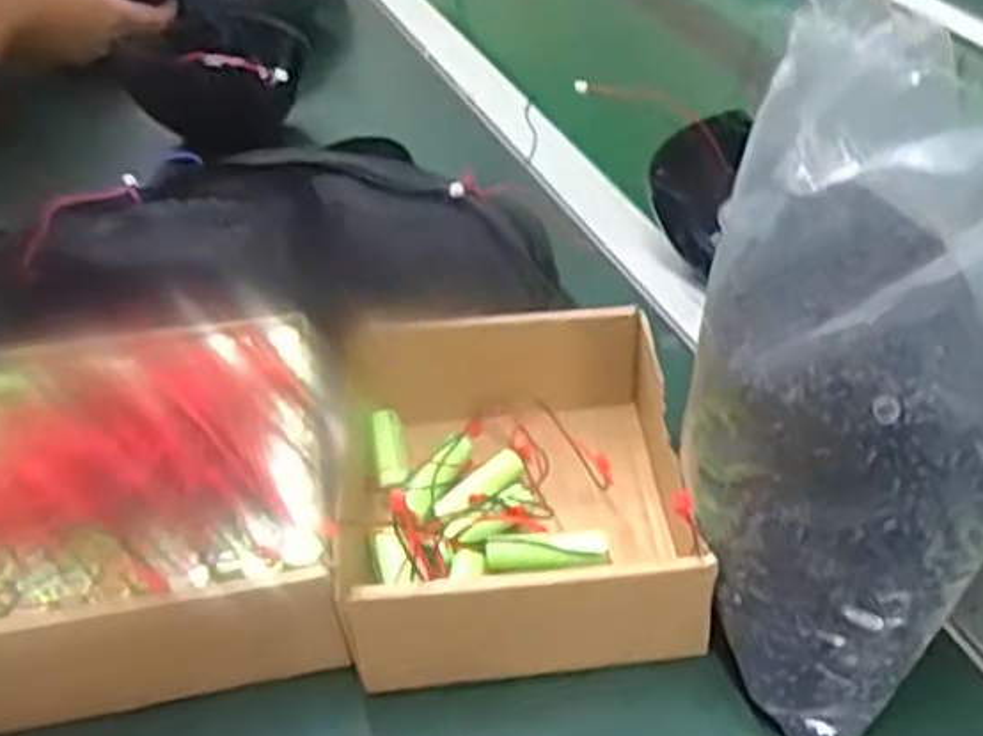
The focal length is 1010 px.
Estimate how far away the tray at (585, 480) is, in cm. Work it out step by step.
Edges: (531, 314), (528, 678)
Actual size ≈ 15.0 cm
Apparent size = √((531 - 528)² + (678 - 314)²) = 364 px
Distance = focal length × actual size / apparent size = 1010 × 15.0 / 364 = 41.6 cm
